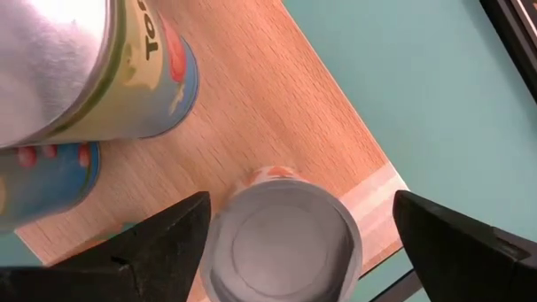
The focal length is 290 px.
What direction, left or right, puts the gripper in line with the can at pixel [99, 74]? left
